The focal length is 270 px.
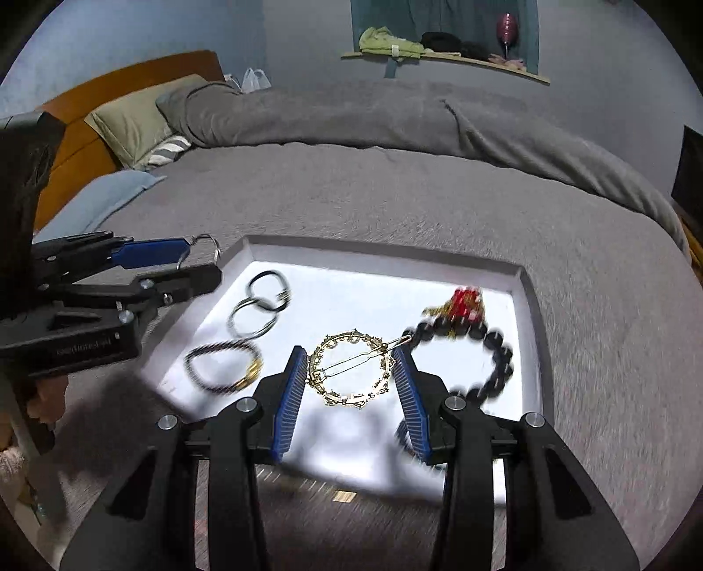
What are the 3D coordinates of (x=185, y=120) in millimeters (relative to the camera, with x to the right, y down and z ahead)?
(-632, -652, 759)

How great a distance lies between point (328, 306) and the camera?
242 millimetres

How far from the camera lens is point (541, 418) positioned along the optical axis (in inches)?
2.44

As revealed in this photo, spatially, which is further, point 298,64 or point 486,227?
point 298,64

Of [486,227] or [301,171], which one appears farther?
[301,171]

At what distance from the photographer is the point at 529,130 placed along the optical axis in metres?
0.447

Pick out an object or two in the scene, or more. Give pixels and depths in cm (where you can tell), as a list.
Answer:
- red charm [465, 303]: 21.2 cm
- wooden headboard [86, 131]
- grey bed cover [396, 193]: 39.7 cm
- round gold hair clip [352, 371]

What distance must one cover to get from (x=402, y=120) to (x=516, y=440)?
2.183 feet

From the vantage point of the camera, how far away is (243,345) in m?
0.217

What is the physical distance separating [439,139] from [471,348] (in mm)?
520

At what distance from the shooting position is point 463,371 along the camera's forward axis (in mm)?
179

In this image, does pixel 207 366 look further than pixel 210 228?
No

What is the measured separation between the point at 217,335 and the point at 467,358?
0.703 feet

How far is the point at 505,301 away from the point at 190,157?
989mm

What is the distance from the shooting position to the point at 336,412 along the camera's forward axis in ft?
0.556

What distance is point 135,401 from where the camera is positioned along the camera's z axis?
17.1 centimetres

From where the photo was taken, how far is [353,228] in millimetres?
332

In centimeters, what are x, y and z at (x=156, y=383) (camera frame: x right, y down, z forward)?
(-16.8, 8.4, 18.2)
